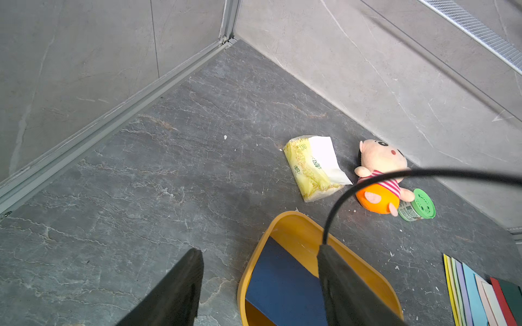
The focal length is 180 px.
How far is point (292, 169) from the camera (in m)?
0.396
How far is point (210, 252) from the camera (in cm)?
28.2
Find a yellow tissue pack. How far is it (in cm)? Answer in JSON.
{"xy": [319, 177], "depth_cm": 36.4}
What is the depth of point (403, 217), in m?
0.459
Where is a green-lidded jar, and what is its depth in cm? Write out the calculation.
Position in the image: (419, 209)
Edges: (404, 219), (430, 198)
Size in pixels = sqrt((430 - 404)^2 + (219 - 198)^2) = 33 px
True size: about 7.9 cm
Depth = focal length * true size / size in pixels = 180 * 7.9 / 33 = 43.1 cm
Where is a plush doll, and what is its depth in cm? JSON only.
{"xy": [383, 159], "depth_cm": 42.0}
